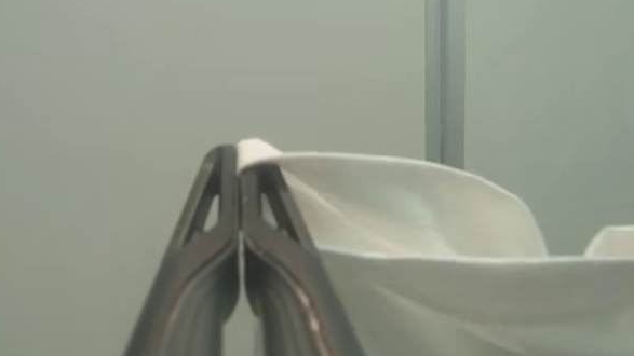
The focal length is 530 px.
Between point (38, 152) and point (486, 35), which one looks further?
point (486, 35)

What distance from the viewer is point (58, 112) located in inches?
24.18

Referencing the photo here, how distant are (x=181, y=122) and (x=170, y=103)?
30 millimetres

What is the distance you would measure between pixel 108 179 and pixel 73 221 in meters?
0.066

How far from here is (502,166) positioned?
0.903 meters

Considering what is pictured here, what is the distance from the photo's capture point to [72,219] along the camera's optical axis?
0.633 metres

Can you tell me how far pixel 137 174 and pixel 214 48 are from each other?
195mm

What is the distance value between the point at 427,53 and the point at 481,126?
0.498 feet

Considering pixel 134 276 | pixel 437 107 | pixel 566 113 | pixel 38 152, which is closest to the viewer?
pixel 38 152

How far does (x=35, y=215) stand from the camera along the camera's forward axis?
2.013 feet

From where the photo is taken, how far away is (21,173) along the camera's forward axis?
1.975ft

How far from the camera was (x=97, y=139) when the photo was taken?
0.637 m

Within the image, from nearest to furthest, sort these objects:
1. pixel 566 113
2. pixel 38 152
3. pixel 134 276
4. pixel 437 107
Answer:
pixel 38 152 < pixel 134 276 < pixel 437 107 < pixel 566 113

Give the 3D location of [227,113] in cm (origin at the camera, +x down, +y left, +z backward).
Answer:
(-8.7, 12.1, -70.5)

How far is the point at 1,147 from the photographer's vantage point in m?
0.591

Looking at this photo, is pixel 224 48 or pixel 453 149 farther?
pixel 453 149

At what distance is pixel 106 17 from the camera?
2.056 ft

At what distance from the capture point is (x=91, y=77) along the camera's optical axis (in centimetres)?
62.7

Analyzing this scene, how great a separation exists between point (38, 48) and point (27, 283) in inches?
11.29

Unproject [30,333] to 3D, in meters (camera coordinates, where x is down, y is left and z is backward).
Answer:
(0.191, 0.345, -0.622)

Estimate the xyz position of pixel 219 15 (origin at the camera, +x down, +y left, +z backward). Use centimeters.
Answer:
(-21.9, 13.0, -68.9)

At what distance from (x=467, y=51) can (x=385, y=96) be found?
16.5 centimetres
